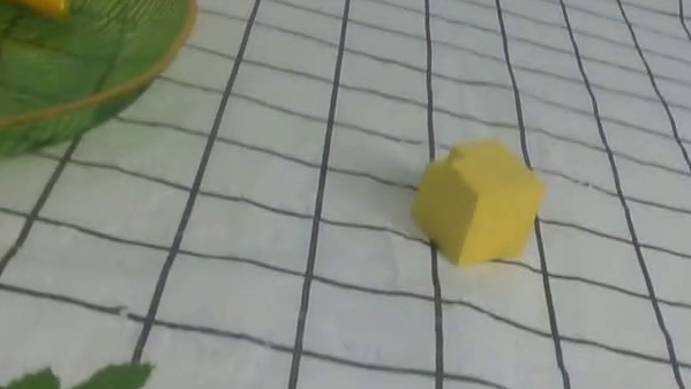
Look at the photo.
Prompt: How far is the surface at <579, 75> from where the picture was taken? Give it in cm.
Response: 62.0 centimetres

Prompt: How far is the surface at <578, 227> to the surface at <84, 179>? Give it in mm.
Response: 215 millimetres

